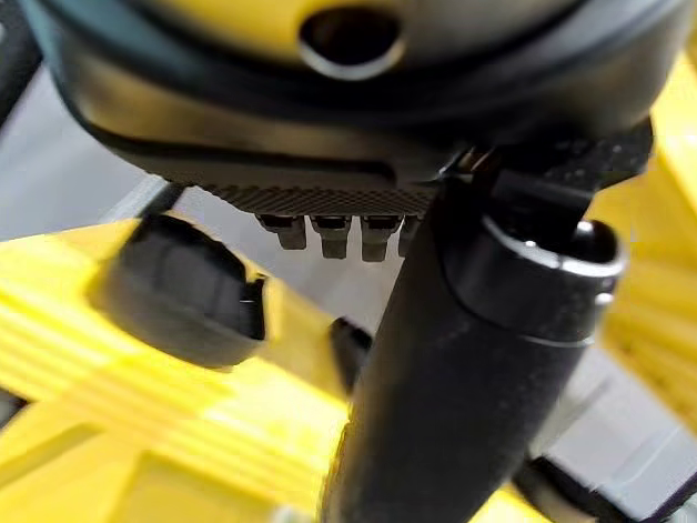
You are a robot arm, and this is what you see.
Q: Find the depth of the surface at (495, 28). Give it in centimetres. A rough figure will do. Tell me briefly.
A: The surface at (495, 28) lies at roughly 5 centimetres from the camera.
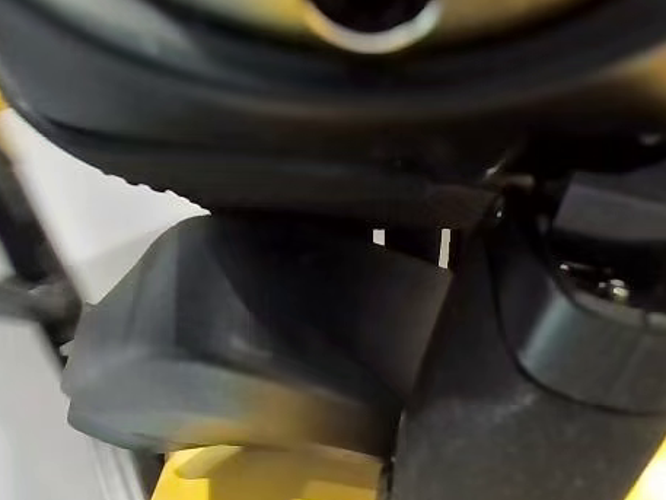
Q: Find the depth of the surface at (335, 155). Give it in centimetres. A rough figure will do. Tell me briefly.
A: The surface at (335, 155) lies at roughly 6 centimetres from the camera.
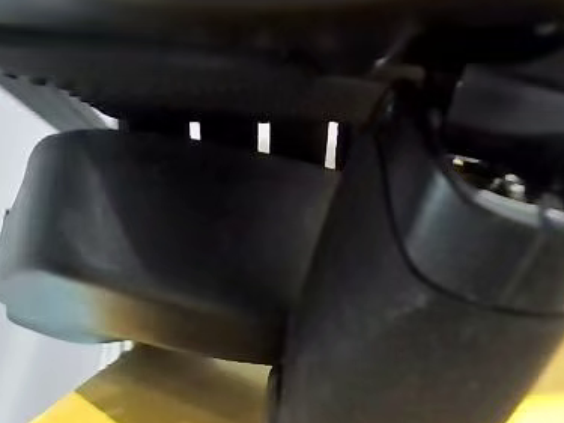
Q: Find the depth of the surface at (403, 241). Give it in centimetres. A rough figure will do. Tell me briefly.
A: The surface at (403, 241) lies at roughly 6 centimetres from the camera.
